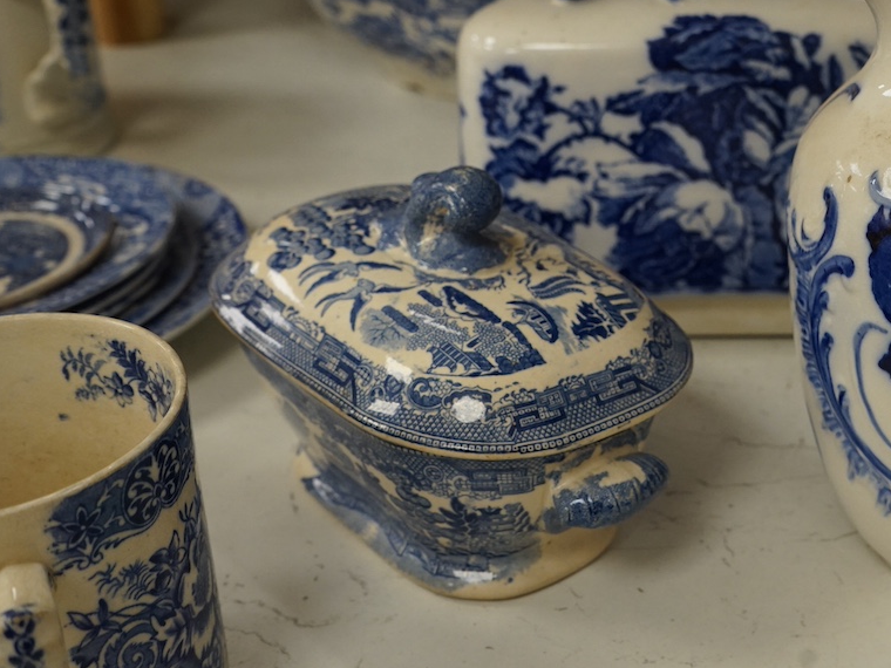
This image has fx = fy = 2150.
The overall length of the tureen lid at column 451, row 318 works out to 16.5 cm.
From the lens, the tureen lid at column 451, row 318 is about 73.9 cm away.
